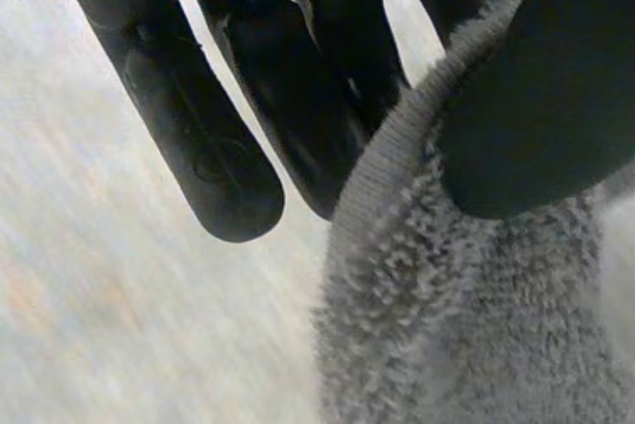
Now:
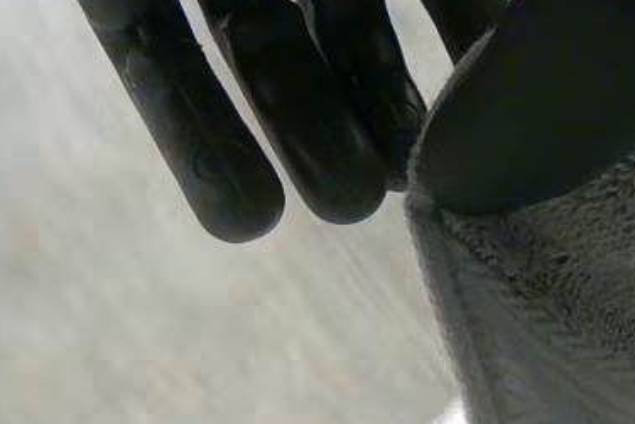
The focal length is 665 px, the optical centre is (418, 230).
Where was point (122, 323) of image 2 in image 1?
[207, 379]
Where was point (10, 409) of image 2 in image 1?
out of view
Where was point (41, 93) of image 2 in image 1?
[137, 121]
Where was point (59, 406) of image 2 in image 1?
out of view
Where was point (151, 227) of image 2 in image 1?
[244, 270]
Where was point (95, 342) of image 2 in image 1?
[176, 399]
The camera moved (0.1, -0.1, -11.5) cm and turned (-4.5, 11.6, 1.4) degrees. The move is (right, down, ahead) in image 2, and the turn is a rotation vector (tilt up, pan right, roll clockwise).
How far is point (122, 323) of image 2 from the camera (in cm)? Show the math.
Match in image 1: (207, 379)
Lens distortion: small
With the camera's turn undone = (207, 379) rotated by (4.5, -11.6, -1.4) degrees = (55, 343)
Disparity in x = 55 - 122 = -67 px
Pixels from centre = 55 - 418 = -363 px
Depth = (focal length × move right - pixels from centre × move ahead) / disparity = (665 × 0.1 - (-363) × (-11.5)) / (-67) = (66.5 - 4174.5) / (-67) = -4108 / (-67) = 61.3 cm
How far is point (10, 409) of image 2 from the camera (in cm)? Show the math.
Match in image 1: out of view, so can't triangulate
Depth by eye ≈ 58.4 cm
